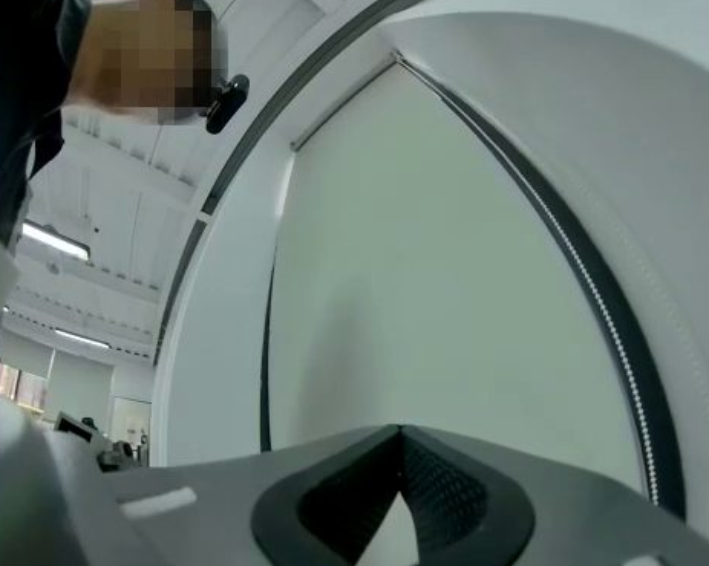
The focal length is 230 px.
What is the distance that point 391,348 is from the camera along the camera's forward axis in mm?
360

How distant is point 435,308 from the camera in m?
0.328

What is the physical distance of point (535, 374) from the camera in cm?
19.8

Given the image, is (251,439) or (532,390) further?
(251,439)

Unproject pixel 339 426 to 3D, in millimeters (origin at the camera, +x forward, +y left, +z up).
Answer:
(380, 37, -259)

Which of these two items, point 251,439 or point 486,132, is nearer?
point 486,132

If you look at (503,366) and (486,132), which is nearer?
(503,366)

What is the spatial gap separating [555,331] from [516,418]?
11.3 centimetres

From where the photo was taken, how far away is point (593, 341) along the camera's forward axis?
0.162 m

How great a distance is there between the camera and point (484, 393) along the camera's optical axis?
23.1 centimetres

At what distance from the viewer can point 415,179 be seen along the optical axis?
470 mm

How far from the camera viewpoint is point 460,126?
43.7 cm

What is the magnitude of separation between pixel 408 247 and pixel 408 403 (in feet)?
0.879

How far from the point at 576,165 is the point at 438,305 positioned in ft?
0.980

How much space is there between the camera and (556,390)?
0.567 ft

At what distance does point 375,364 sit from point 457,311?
0.536 feet

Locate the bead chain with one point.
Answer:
[620, 351]

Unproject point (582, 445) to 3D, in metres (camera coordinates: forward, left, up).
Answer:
(0.127, -0.226, -0.163)
